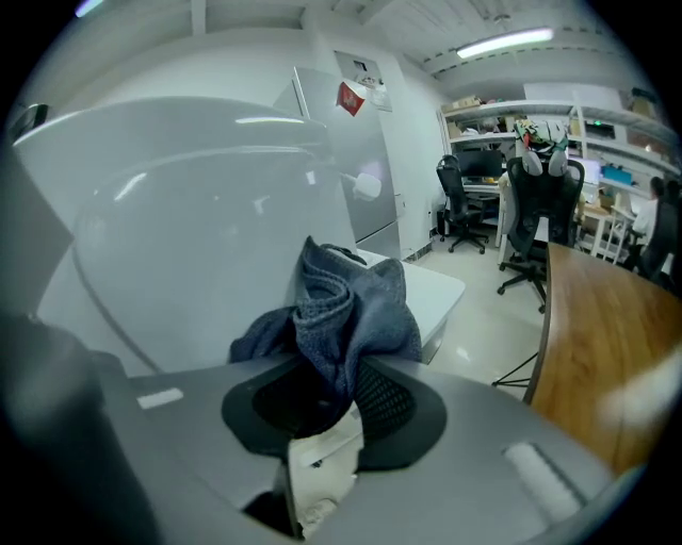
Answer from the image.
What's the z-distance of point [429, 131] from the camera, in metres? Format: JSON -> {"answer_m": 1.57}
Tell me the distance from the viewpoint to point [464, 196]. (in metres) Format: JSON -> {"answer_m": 1.38}
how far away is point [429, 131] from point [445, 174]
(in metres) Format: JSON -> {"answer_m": 0.81}
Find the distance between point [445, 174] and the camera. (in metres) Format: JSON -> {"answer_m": 1.43}
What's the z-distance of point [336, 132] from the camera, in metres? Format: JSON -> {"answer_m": 0.56}
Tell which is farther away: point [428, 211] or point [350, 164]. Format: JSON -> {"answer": "point [428, 211]"}
